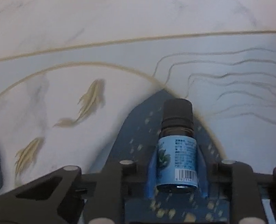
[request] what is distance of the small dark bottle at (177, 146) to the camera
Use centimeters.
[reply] approximately 13.2 cm
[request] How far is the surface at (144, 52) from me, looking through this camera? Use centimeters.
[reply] approximately 22.0 cm
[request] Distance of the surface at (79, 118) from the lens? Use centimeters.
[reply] approximately 20.0 cm
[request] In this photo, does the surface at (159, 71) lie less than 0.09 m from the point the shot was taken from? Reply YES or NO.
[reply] NO
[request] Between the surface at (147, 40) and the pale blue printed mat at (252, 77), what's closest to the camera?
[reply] the pale blue printed mat at (252, 77)
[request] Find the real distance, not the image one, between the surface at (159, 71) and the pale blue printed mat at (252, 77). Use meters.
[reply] approximately 0.077 m
